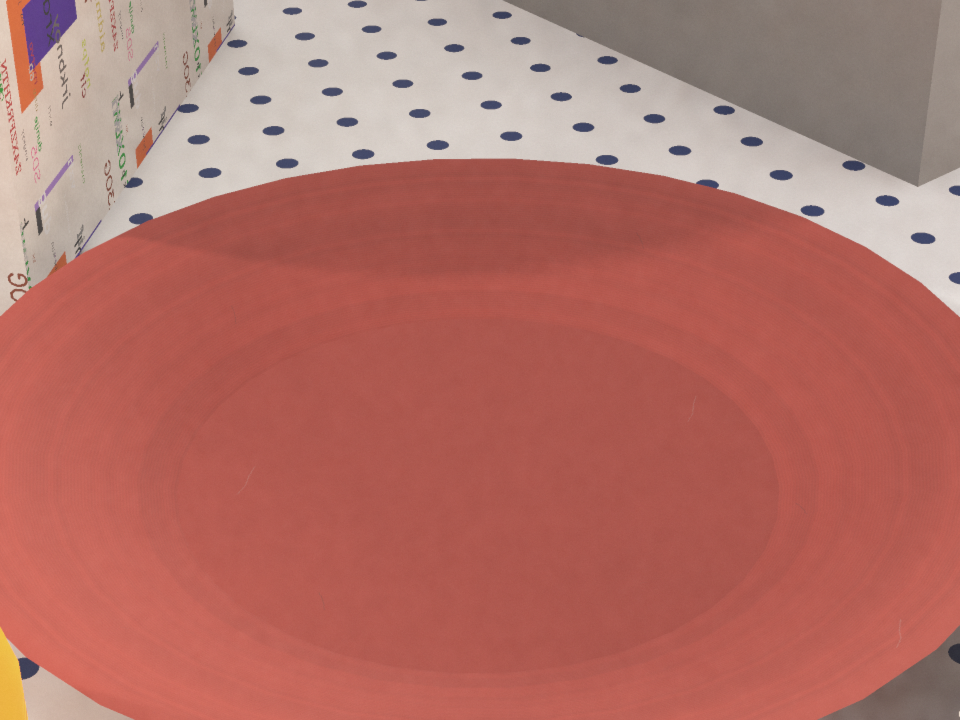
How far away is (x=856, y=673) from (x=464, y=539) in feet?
0.253

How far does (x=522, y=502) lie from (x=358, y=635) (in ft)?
0.144

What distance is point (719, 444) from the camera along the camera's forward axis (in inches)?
13.95

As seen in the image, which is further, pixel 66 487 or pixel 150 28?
pixel 150 28

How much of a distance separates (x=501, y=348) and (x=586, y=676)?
0.098 meters

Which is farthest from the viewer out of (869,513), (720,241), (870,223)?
(870,223)

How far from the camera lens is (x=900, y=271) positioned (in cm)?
37.6

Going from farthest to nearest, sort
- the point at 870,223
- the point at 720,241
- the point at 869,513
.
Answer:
the point at 870,223 > the point at 720,241 > the point at 869,513

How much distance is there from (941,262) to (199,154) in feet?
0.564

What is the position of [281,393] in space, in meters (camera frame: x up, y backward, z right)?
(-0.006, -0.369, -0.037)

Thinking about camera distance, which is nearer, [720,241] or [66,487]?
[66,487]

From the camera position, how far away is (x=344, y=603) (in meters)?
0.317

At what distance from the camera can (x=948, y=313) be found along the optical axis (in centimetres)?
36.3

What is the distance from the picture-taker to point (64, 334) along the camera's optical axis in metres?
0.364

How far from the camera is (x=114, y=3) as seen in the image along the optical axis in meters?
0.429

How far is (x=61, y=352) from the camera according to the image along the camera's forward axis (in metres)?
0.360

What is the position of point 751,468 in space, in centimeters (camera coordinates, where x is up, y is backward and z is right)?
(-1.9, -34.8, 4.8)

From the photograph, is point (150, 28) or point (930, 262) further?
point (150, 28)

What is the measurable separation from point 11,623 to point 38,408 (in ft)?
0.213

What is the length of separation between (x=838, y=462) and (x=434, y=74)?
19.7 centimetres

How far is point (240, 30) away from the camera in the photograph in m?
0.525

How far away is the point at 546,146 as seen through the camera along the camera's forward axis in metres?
0.465

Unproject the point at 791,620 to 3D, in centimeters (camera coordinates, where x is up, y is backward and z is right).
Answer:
(-4.0, -30.3, 4.8)
